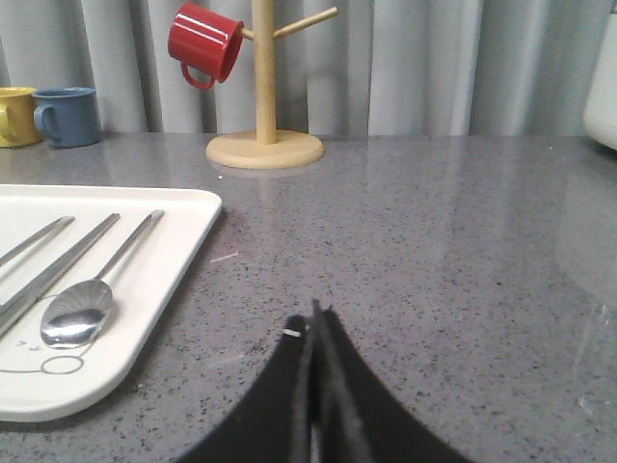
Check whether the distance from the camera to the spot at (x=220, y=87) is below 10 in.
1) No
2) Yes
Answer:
1
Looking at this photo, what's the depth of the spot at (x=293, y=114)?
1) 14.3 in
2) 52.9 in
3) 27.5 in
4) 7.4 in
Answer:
3
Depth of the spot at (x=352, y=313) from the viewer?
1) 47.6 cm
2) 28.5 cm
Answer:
2
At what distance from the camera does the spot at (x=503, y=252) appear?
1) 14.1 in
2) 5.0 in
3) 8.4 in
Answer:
1
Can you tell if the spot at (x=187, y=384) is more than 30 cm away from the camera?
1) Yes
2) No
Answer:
2
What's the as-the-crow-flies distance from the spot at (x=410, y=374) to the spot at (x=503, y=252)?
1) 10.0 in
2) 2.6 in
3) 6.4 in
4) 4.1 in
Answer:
3
